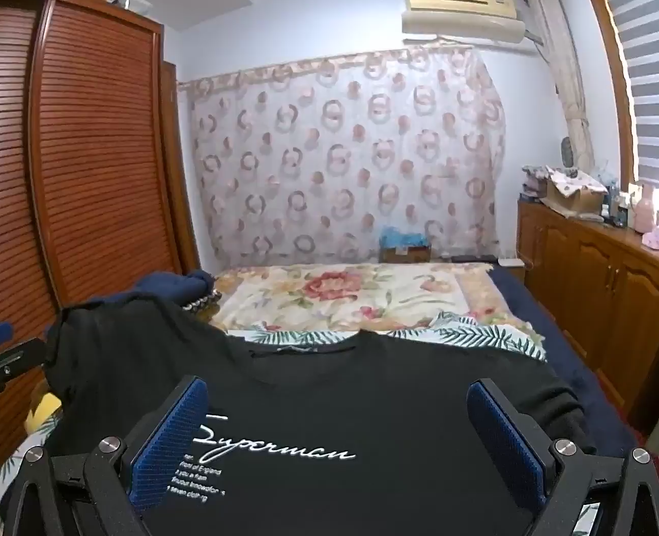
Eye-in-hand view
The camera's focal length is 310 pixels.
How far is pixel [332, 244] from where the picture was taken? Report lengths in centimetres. 218.5
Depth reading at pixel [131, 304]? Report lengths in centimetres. 36.6
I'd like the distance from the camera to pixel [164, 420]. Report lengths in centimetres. 8.0
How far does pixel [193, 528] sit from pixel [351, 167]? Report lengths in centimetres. 205.0
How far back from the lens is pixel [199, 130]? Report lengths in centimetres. 202.2
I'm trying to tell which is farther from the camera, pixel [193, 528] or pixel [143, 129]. pixel [143, 129]
